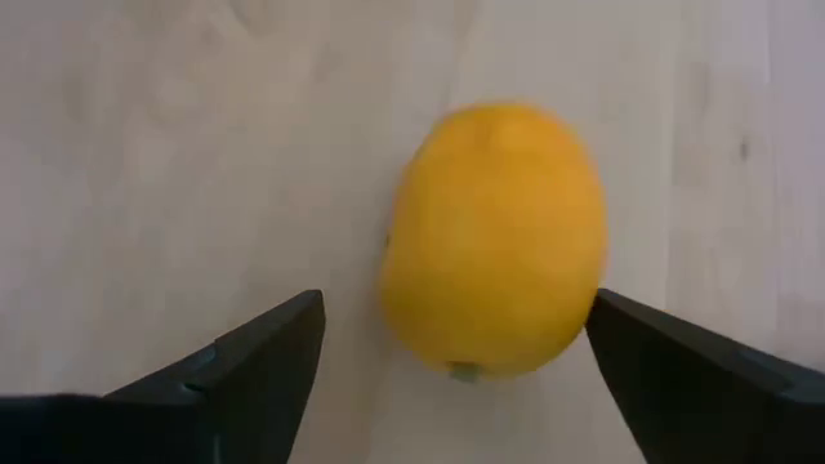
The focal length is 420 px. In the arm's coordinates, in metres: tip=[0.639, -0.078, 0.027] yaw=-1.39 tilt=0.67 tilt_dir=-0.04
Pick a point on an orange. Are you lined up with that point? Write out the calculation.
Orange: pixel (496, 239)
Going straight down, the gripper lands at: (457, 305)
Gap right in the image: about 0.001 m
Gap up in the image: about 0.010 m
Image right, in the arm's axes = (cos(yaw), sin(yaw)) = (cos(-1.39), sin(-1.39)) = (0.180, -0.984)
Image up, in the arm's axes = (-sin(yaw), cos(yaw)) = (0.984, 0.180)
Move = gap right * image right + gap up * image up = 0.001 * (0.180, -0.984) + 0.010 * (0.984, 0.180) = (0.010, 0.001) m
New position = tip + move = (0.639, -0.078) + (0.010, 0.001) = (0.649, -0.077) m
Distance to move = sqrt(0.010^2 + 0.001^2) = 0.010 m
Lined up (within 0.02 m)? 0.010 < 0.02, so yes
